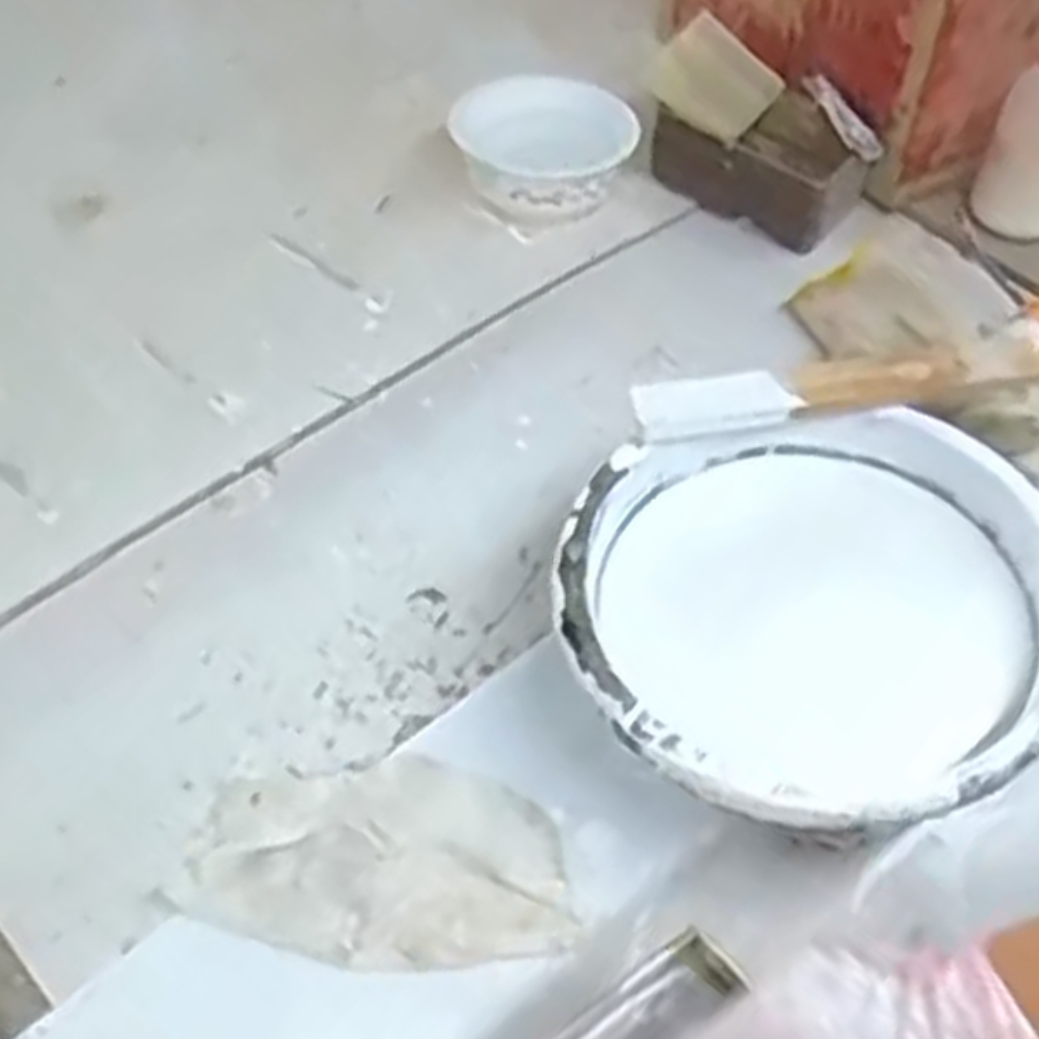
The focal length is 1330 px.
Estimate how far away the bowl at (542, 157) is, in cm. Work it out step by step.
Endpoints: (446, 128), (640, 128)
Physical size ≈ 12.2 cm
Size in the image = 640 - 446 = 194 px
Distance from the camera = focal length · physical size / size in the image = 1330 · 12.2 / 194 = 83.6 cm
